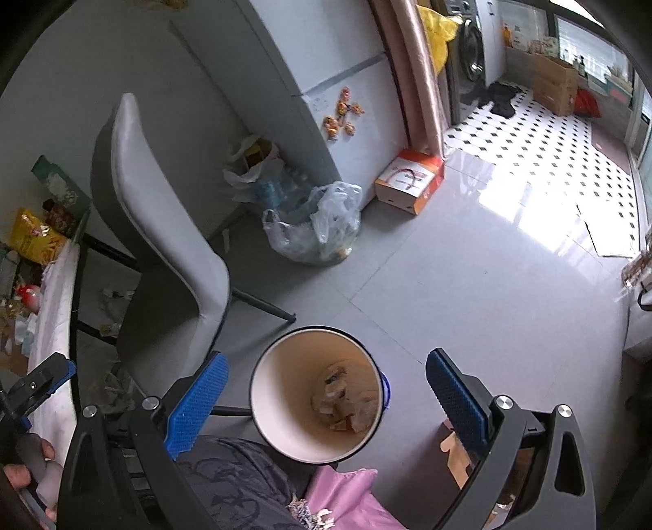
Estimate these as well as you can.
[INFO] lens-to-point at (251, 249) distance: 1168 mm
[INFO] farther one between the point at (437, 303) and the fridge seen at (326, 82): The point at (437, 303)
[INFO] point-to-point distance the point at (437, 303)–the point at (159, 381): 837 mm
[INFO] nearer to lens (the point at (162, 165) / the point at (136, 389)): The point at (162, 165)
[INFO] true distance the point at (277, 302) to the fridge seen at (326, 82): 811 mm
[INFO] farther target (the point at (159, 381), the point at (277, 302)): The point at (277, 302)
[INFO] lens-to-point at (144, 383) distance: 481 mm
